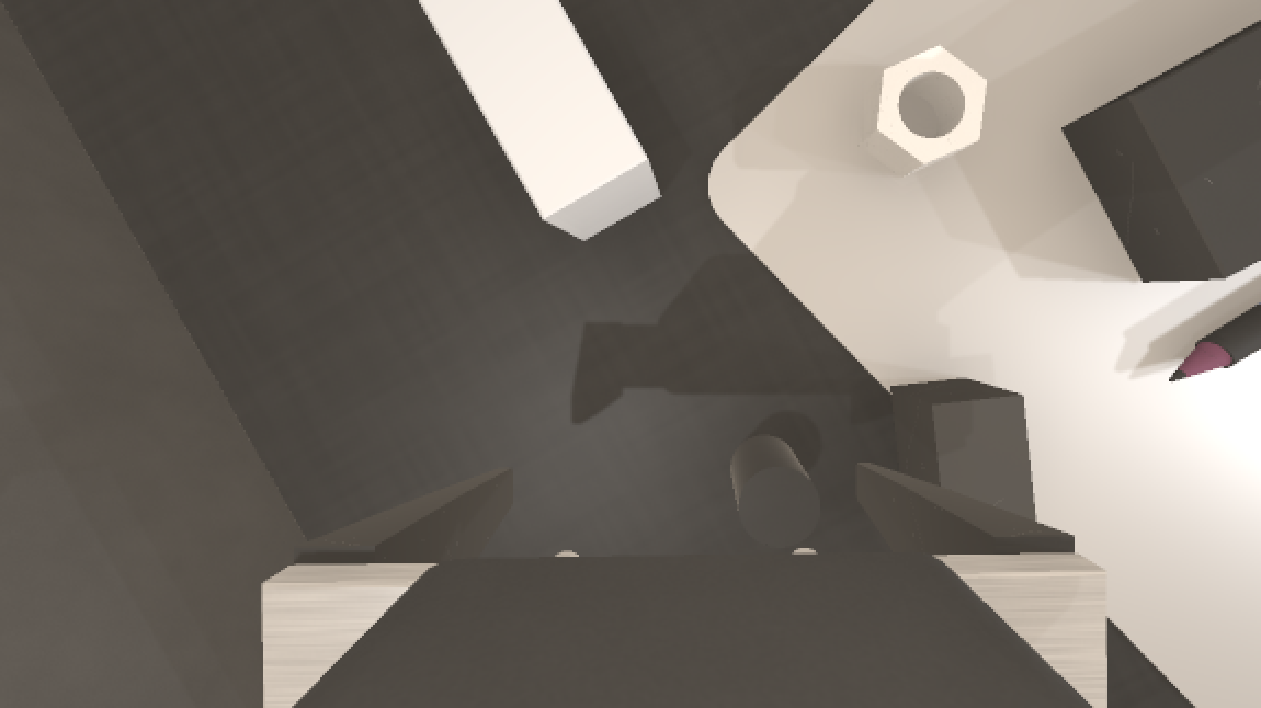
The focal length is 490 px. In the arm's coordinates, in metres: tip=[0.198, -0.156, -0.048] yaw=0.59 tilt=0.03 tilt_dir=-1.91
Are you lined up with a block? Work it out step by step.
Block: at (966, 441)
Spot straight below the gripper: (687, 440)
Offset right in the picture: about 0.082 m
Offset up in the picture: about 0.009 m
Picture right, in the arm's axes = (cos(yaw), sin(yaw)) = (cos(0.59), sin(0.59)) = (0.831, 0.556)
Picture up, in the arm's axes = (-sin(yaw), cos(yaw)) = (-0.556, 0.831)
Move = offset right * picture right + offset up * picture up = 0.082 * (0.831, 0.556) + 0.009 * (-0.556, 0.831) = (0.063, 0.053) m
New position = tip + move = (0.198, -0.156) + (0.063, 0.053) = (0.261, -0.103) m
Length of the move = sqrt(0.063^2 + 0.053^2) = 0.082 m
Lined up (within 0.02 m)? 0.082 >= 0.02, so no
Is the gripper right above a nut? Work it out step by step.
Nut: at (946, 99)
Spot straight below the gripper: (687, 440)
Offset right in the picture: about 0.087 m
Offset up in the picture: about 0.116 m
Picture right, in the arm's axes = (cos(yaw), sin(yaw)) = (cos(0.59), sin(0.59)) = (0.831, 0.556)
Picture up, in the arm's axes = (-sin(yaw), cos(yaw)) = (-0.556, 0.831)
Move = offset right * picture right + offset up * picture up = 0.087 * (0.831, 0.556) + 0.116 * (-0.556, 0.831) = (0.008, 0.145) m
New position = tip + move = (0.198, -0.156) + (0.008, 0.145) = (0.206, -0.011) m
Length of the move = sqrt(0.008^2 + 0.145^2) = 0.145 m
Lined up (within 0.02 m)? 0.145 >= 0.02, so no
